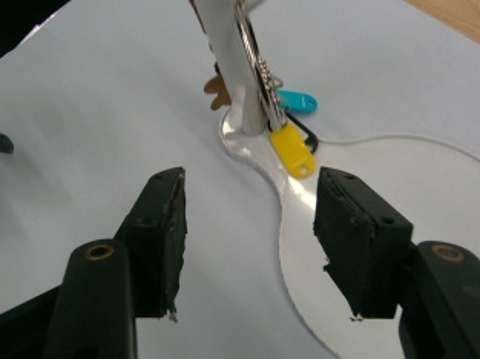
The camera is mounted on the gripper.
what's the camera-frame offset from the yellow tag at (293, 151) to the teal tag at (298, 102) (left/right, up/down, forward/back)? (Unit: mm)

right by 8 millimeters; up by 43 millimeters; forward by 20 millimeters

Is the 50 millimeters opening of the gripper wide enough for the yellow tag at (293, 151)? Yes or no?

yes

